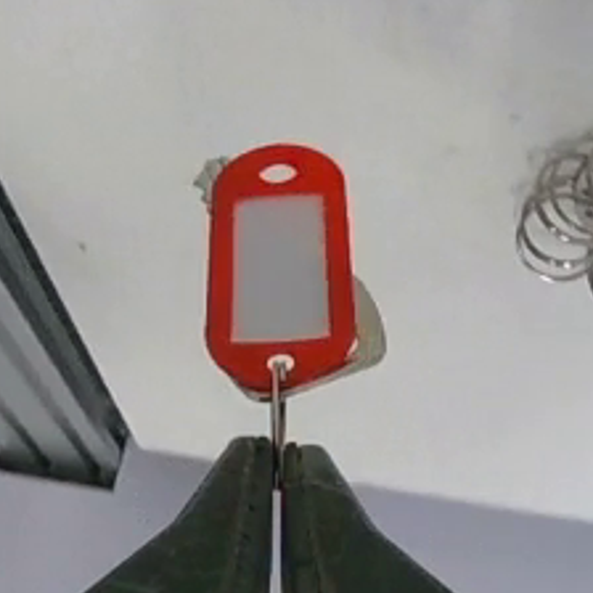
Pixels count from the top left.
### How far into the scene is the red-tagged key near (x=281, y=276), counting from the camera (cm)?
approximately 15.2 centimeters

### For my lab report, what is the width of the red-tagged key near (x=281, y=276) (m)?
approximately 0.021 meters

